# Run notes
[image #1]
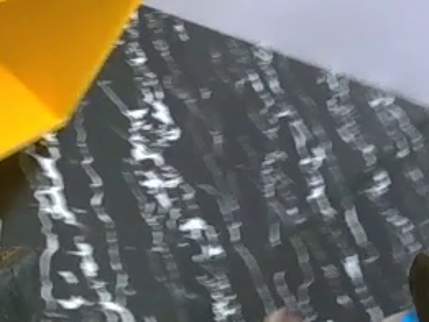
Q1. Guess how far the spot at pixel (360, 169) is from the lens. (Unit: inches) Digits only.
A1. 31.3

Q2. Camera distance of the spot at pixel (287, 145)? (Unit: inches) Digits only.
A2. 28.9

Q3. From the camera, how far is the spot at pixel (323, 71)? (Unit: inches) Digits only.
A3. 36.2

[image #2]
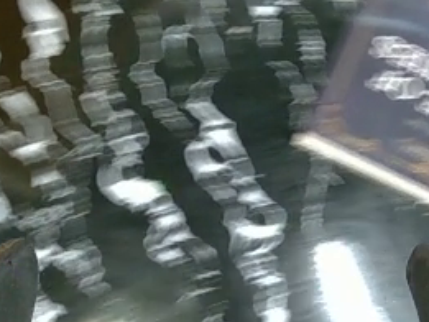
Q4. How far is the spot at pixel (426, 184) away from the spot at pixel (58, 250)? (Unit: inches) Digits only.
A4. 8.6

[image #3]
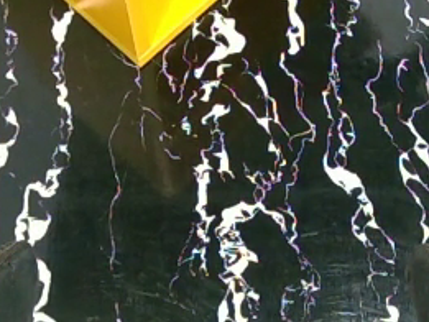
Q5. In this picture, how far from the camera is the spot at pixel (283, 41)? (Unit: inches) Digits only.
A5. 19.3

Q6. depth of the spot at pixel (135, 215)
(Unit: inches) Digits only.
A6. 17.5

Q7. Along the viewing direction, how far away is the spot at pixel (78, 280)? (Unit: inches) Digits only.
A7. 16.9

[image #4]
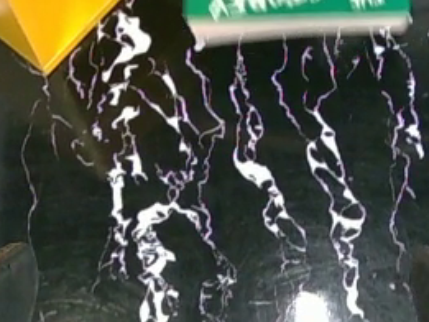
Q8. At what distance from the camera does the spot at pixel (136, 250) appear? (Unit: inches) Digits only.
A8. 17.9

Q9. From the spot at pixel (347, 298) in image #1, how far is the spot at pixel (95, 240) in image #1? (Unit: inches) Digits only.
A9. 10.4

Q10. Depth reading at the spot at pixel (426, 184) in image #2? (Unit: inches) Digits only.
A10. 14.2

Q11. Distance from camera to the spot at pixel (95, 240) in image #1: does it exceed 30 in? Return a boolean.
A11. false

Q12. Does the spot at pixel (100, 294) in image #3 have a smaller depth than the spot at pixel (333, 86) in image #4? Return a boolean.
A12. true

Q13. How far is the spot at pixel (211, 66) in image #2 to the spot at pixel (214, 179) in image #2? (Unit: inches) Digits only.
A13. 2.8

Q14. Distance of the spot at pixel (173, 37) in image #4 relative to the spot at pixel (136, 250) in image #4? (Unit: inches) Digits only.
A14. 6.5

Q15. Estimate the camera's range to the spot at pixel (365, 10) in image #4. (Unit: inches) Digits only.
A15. 14.1

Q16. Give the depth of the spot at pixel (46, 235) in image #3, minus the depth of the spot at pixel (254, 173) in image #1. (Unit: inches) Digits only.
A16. -8.8

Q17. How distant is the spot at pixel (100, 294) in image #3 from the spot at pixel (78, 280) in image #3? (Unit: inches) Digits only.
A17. 0.7

